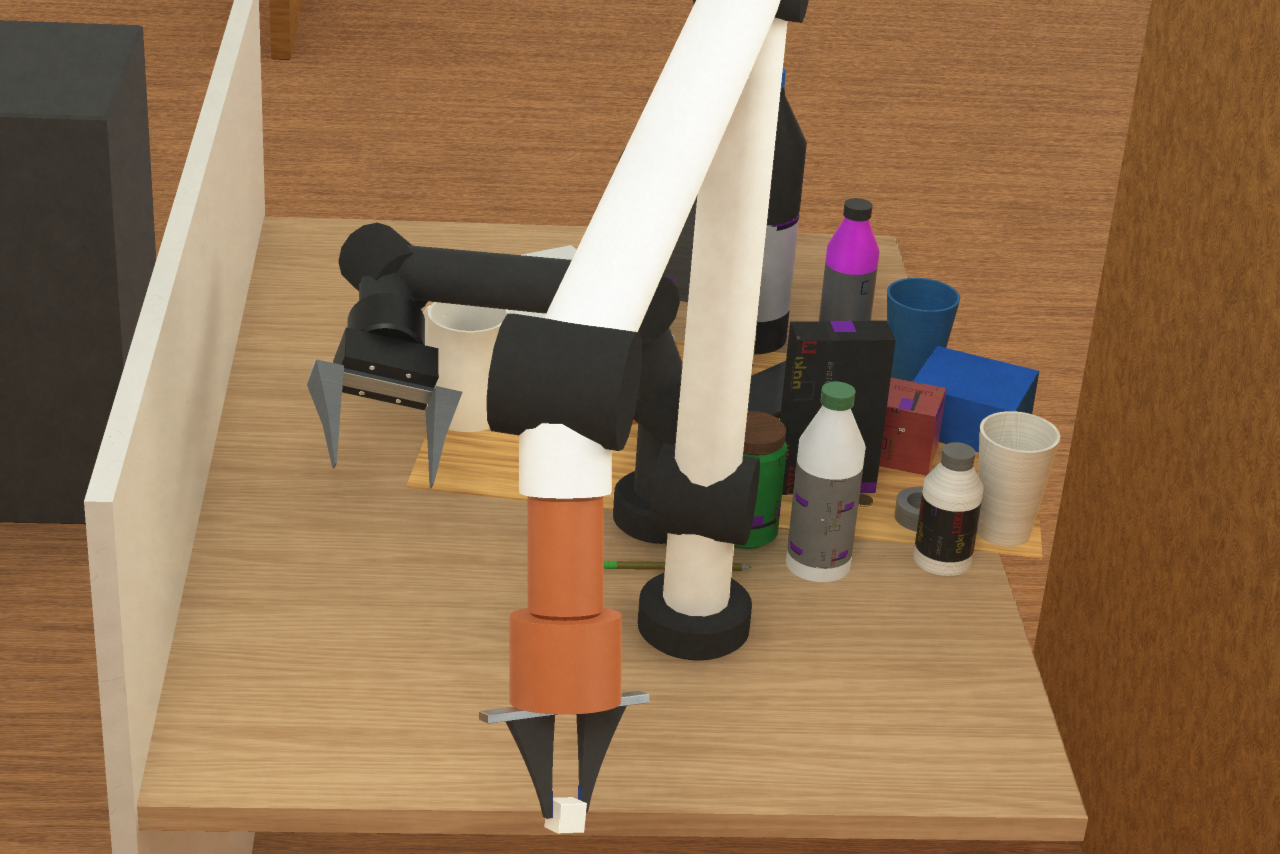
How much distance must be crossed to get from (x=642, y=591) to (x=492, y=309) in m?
0.418

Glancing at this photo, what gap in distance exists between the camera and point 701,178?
1551 millimetres

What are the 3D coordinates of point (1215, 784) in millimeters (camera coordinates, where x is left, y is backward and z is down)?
(-590, -2316, 366)

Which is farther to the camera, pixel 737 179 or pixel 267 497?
pixel 267 497

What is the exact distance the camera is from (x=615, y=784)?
1821 mm

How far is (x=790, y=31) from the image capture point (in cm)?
521.8

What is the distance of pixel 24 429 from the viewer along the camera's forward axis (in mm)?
3216

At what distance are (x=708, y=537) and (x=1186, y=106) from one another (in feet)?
2.898

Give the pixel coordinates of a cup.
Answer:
[1013, 474]

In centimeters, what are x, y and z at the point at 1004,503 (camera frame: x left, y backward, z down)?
(-34.2, -212.4, 7.2)

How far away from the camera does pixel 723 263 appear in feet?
5.933

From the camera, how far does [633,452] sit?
226.1 cm

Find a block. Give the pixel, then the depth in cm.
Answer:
(567, 816), 143.3 cm

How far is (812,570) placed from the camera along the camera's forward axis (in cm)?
208.1

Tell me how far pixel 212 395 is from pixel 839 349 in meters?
0.610

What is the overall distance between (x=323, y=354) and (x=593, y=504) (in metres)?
1.045

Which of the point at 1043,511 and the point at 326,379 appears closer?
the point at 326,379

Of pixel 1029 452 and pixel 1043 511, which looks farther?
pixel 1043 511

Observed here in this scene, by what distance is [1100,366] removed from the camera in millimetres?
2783
